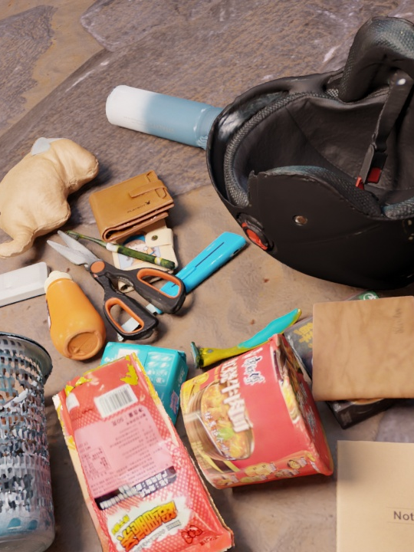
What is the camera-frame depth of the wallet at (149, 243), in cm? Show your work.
Opposite edges: (111, 255), (177, 255)
Physical size parallel to the image plane: about 8.8 cm
Apparent size = 177 - 111 = 66 px
Focal length: about 700 px
Distance from the camera = focal length * physical size / apparent size = 700 * 8.8 / 66 = 93.3 cm
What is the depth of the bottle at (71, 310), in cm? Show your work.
Opposite edges: (65, 272), (77, 361)
Physical size parallel to the image plane: about 11.4 cm
Apparent size = sqrt((77 - 65)^2 + (361 - 272)^2) = 90 px
Distance from the camera = focal length * physical size / apparent size = 700 * 11.4 / 90 = 88.7 cm
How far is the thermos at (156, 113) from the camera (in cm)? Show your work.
Opposite edges: (106, 99), (211, 128)
Physical size parallel to the image plane: about 16.2 cm
Apparent size = sqrt((211 - 106)^2 + (128 - 99)^2) = 109 px
Distance from the camera = focal length * physical size / apparent size = 700 * 16.2 / 109 = 104.0 cm
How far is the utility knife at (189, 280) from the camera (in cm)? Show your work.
Opposite edges: (127, 329), (236, 233)
Physical size parallel to the image plane: about 18.1 cm
Apparent size = sqrt((236 - 127)^2 + (329 - 233)^2) = 145 px
Distance from the camera = focal length * physical size / apparent size = 700 * 18.1 / 145 = 87.4 cm
